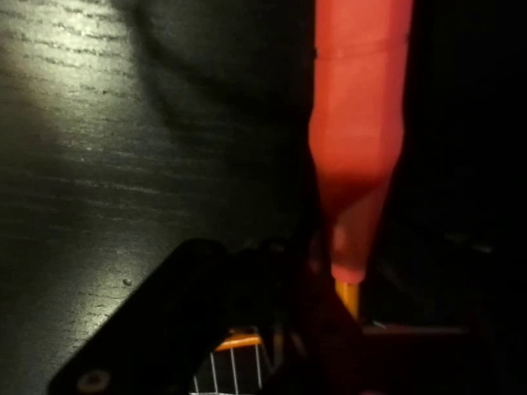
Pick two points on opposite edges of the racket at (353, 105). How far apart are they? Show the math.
Physical size ≈ 2.7 cm
Opposite edges: (312, 104), (402, 108)
Apparent size = √((402 − 312)² + (108 − 104)²) = 90 px
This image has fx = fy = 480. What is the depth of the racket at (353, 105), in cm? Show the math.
Depth = focal length × physical size / apparent size = 480 × 2.7 / 90 = 14.4 cm
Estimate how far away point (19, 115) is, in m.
0.181
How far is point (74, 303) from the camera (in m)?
0.214
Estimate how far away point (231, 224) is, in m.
0.195
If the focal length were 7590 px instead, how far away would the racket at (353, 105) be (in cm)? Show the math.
Depth = focal length × physical size / apparent size = 7590 × 2.7 / 90 = 227.7 cm
